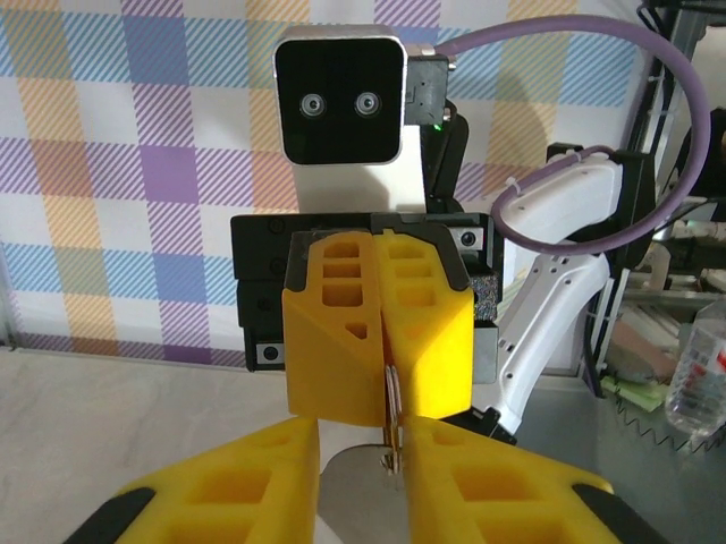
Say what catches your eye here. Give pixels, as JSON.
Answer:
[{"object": "keyring", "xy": [393, 422]}]

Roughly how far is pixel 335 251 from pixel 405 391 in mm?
55

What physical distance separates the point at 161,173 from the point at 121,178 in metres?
0.068

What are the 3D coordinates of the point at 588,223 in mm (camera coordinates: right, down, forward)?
(208, -45, 398)

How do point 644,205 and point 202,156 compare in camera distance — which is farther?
point 202,156

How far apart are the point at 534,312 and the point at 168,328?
2.081 feet

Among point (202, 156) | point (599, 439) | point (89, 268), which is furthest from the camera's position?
point (89, 268)

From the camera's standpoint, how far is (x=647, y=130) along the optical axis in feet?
1.932

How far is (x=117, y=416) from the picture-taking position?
605 millimetres

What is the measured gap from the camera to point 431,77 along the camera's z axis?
15.1 cm

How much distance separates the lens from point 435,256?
130 mm

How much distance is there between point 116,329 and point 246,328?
0.758 m

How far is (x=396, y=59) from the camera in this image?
0.141m

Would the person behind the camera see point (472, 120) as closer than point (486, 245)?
No

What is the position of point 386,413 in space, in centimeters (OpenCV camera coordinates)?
(0.6, 2.9, 9.4)

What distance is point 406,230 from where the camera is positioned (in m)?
0.145

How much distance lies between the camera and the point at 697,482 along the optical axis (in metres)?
0.542

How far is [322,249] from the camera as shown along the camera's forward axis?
0.132 meters
